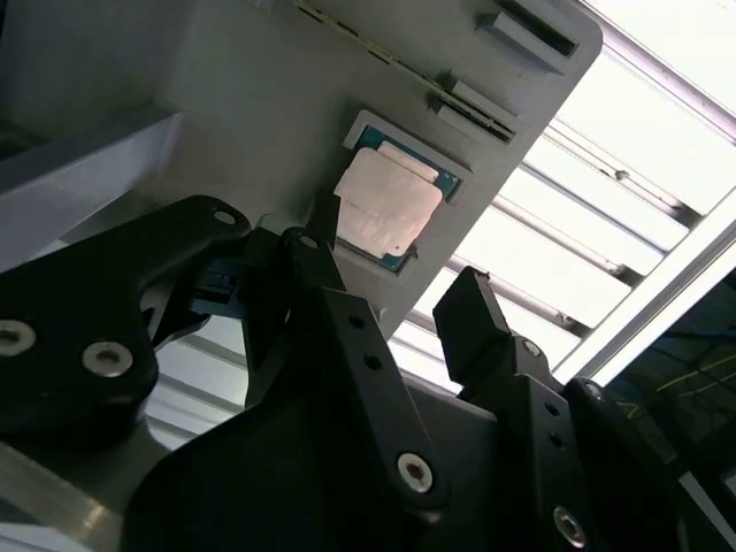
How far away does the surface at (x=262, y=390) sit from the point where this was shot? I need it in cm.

Around 9.8 cm

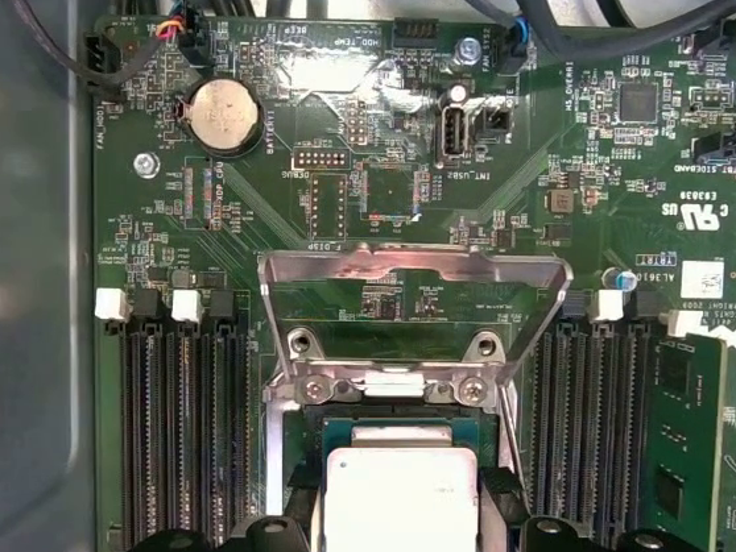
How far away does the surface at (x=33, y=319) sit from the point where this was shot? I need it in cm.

Around 13.3 cm

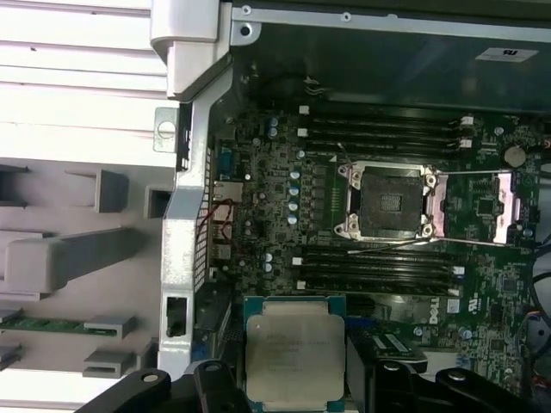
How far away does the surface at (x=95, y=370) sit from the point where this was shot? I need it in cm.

Around 31.4 cm

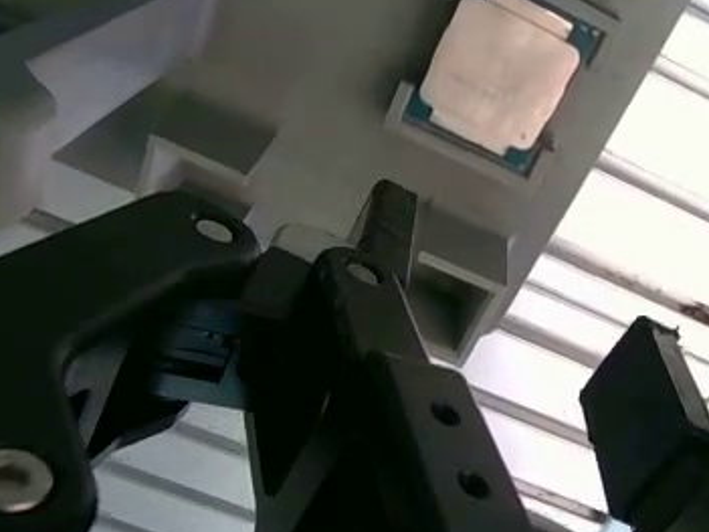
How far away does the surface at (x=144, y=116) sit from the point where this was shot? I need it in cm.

Around 30.6 cm

